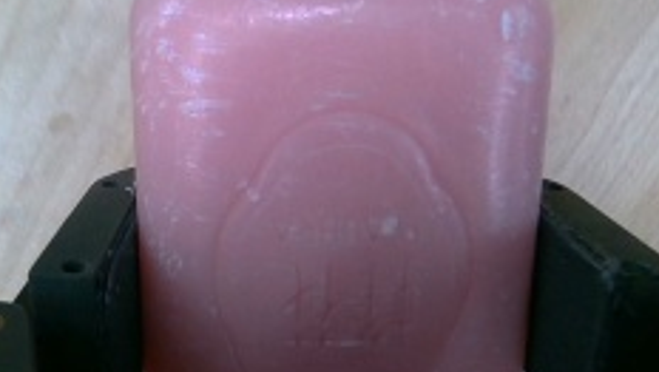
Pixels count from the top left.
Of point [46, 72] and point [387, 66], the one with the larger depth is point [46, 72].
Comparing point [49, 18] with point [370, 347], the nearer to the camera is point [370, 347].
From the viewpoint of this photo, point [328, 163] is 65 mm away.
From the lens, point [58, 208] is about 120 mm away.
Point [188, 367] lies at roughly 69 mm from the camera.
